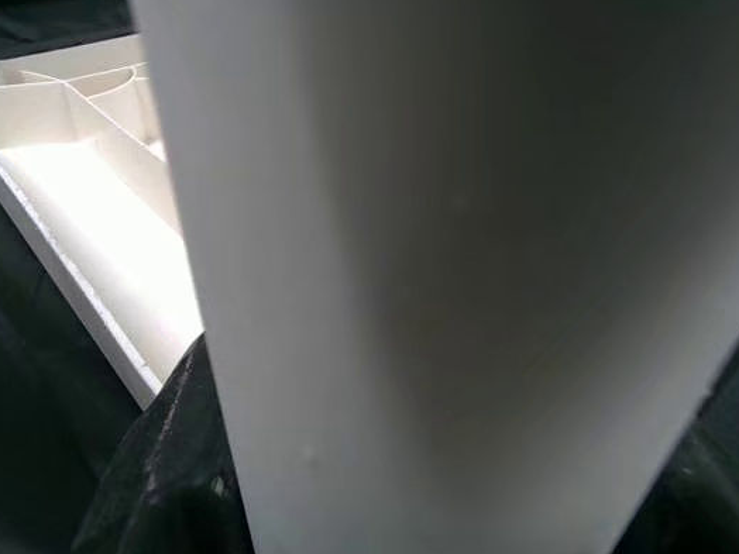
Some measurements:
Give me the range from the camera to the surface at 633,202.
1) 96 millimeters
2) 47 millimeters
2)
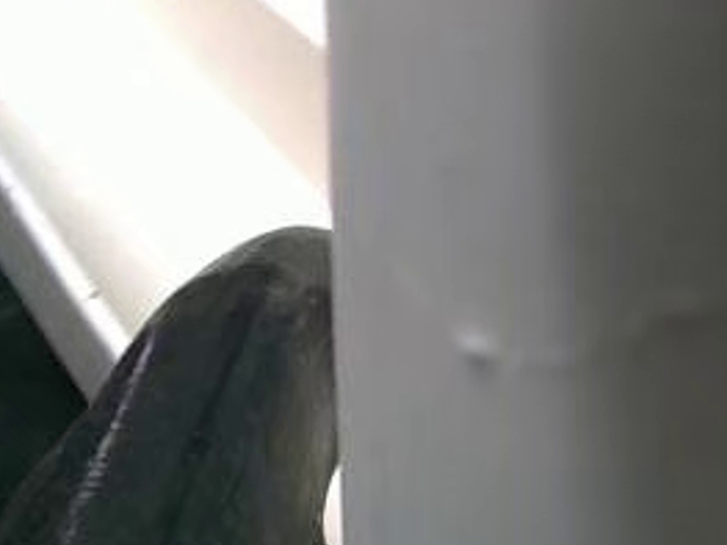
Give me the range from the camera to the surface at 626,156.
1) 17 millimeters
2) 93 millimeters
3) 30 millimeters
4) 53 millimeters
4)
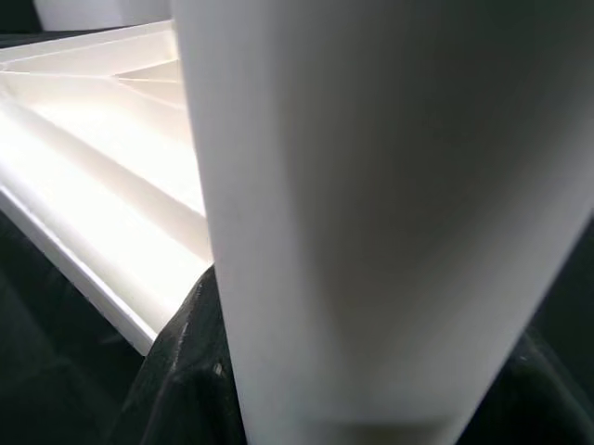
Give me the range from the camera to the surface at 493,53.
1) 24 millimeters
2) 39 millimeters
2)
